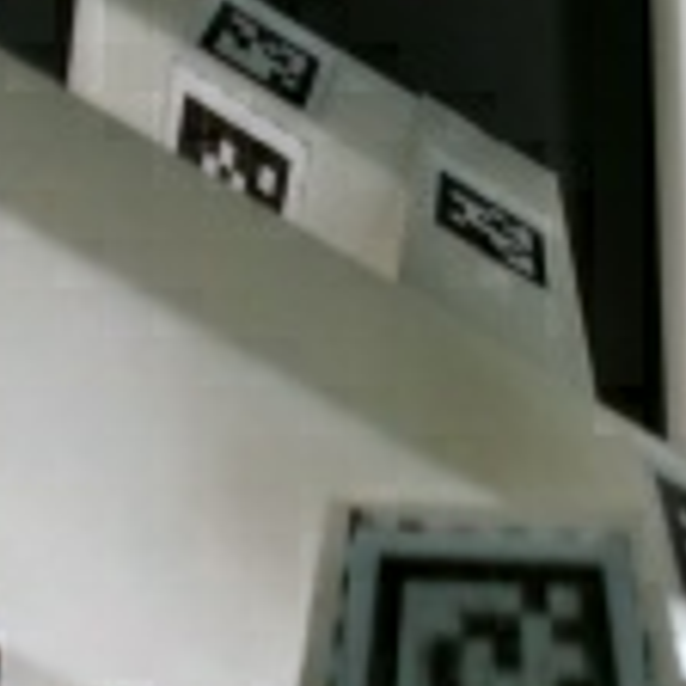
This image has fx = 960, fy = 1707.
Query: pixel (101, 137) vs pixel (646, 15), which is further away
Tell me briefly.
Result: Looks like pixel (646, 15).
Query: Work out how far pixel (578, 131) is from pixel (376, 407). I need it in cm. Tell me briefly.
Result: Around 10.3 cm, point to point.
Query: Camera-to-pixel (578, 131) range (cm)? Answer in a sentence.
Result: I'd estimate 19.8 cm.
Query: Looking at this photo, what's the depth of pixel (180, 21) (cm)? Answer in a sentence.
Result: I'd say 17.9 cm.
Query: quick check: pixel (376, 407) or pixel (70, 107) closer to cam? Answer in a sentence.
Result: It looks like pixel (376, 407) is nearer.
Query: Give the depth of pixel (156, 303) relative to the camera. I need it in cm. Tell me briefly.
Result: Roughly 10.7 cm from the viewpoint.
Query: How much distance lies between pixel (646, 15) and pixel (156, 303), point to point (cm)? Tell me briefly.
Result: roughly 12.2 cm
